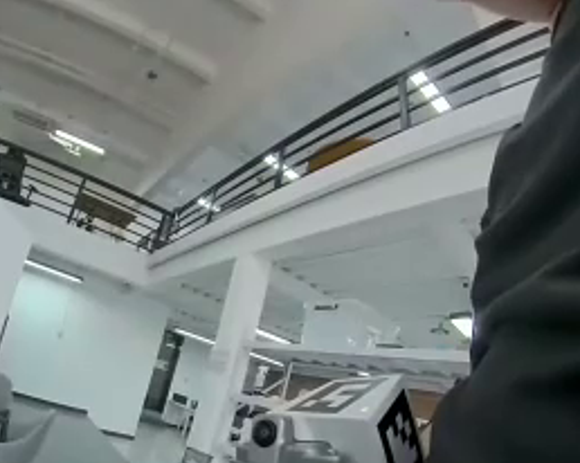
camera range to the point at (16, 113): 560.2 cm
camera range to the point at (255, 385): 278.5 cm
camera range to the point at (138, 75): 549.2 cm
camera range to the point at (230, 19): 476.9 cm
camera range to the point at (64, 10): 430.9 cm
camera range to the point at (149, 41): 478.6 cm
